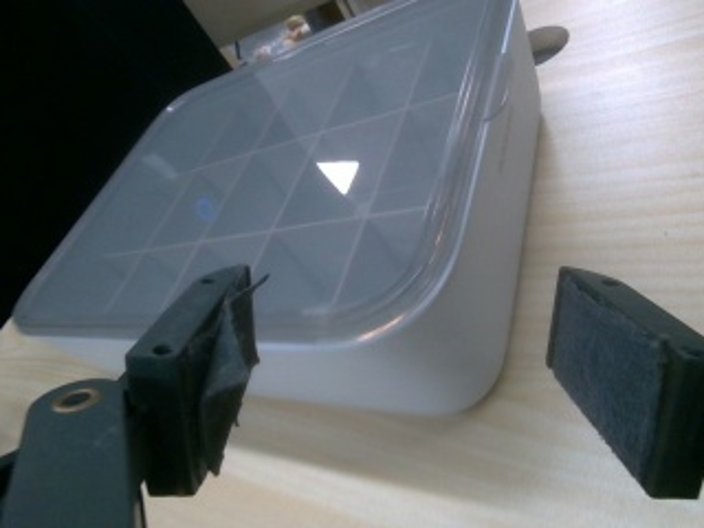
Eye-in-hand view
**I'm checking: the box at pixel (333, 207) further than 0.5 m from the camera?**
No.

**What depth would a depth sensor at the camera report for the point at (45, 49)? Use a full sentence.**
Relative to the camera, the point at (45, 49) sits at a depth of 1.230 m.

**What's the straight distance from the box at pixel (333, 207) over to the point at (269, 342)? Use a full sentence.**
From the box at pixel (333, 207) to the point at (269, 342) it is 0.080 m.

